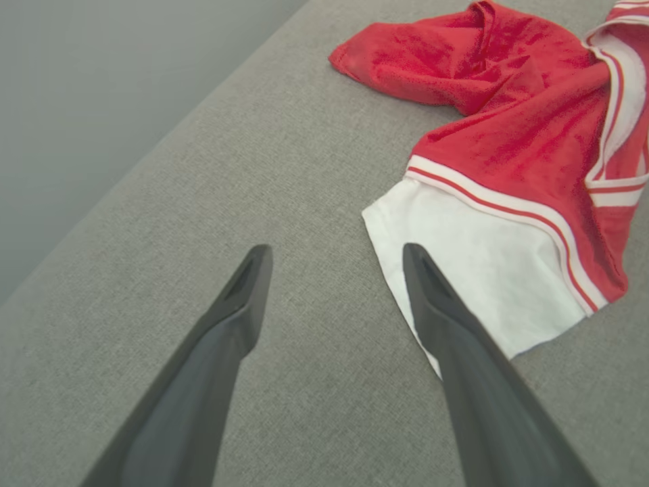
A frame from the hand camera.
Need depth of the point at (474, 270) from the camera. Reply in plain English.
It's roughly 0.212 m from the lens.
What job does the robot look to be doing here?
It looks like it's about to grasp or handle a piece of cloth, maybe to fold or straighten it.
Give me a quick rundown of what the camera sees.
A red and white piece of fabric, possibly a garment, lies crumpled on a grey textured surface toward the upper right. Two dark gripper fingers reach in from the bottom, with one overlapping the white part of the cloth. A plain grey area fills the upper left corner.
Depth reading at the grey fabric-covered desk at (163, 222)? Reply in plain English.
It's roughly 0.275 m from the lens.
